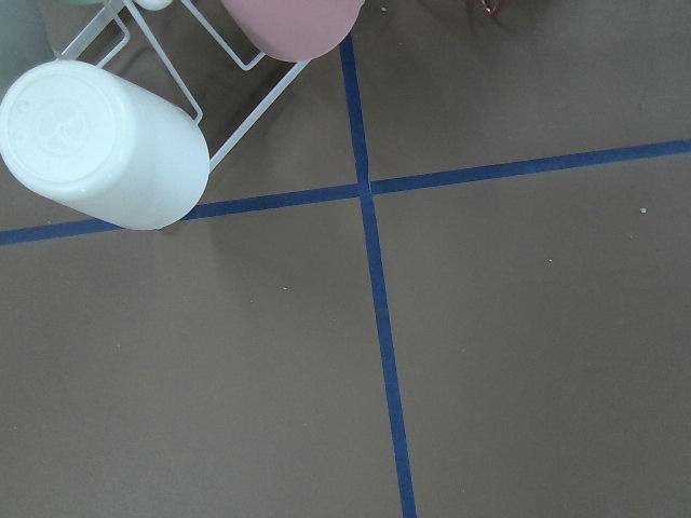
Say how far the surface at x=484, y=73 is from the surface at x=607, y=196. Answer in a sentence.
The 3D distance between the surface at x=484, y=73 and the surface at x=607, y=196 comes to 12.5 cm.
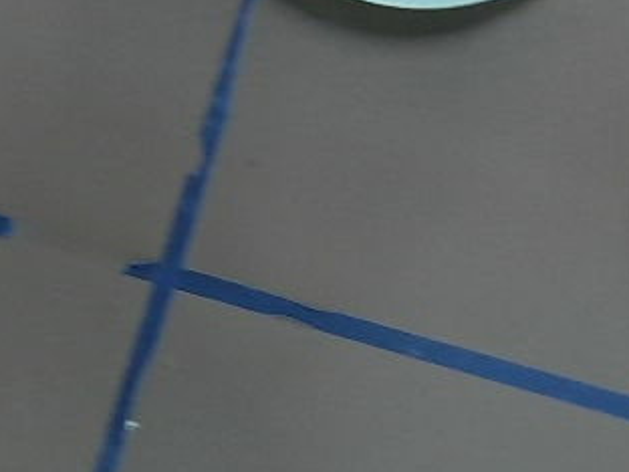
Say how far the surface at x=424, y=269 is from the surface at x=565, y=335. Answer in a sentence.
The 3D distance between the surface at x=424, y=269 and the surface at x=565, y=335 comes to 6.6 cm.
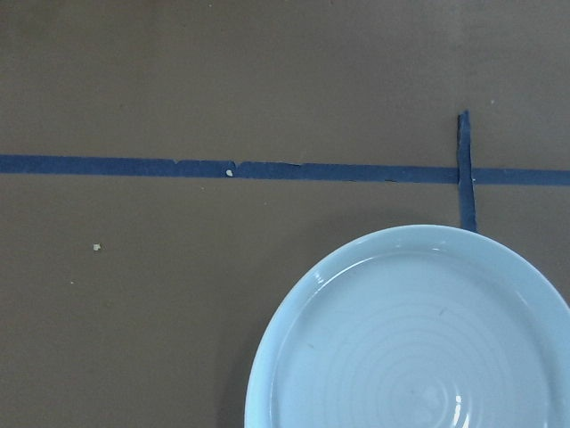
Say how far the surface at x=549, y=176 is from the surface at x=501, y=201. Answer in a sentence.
The 3D distance between the surface at x=549, y=176 and the surface at x=501, y=201 comes to 3.7 cm.
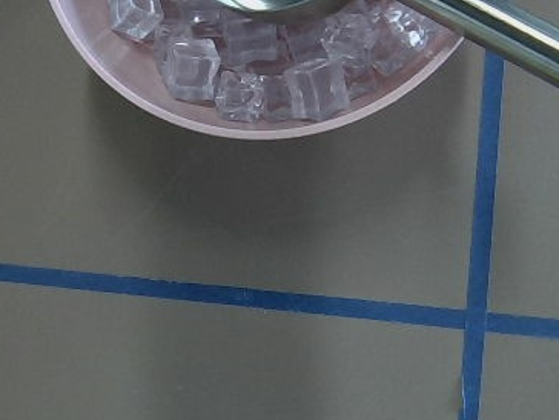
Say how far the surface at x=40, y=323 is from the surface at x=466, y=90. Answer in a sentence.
The 3D distance between the surface at x=40, y=323 and the surface at x=466, y=90 comes to 26.5 cm.
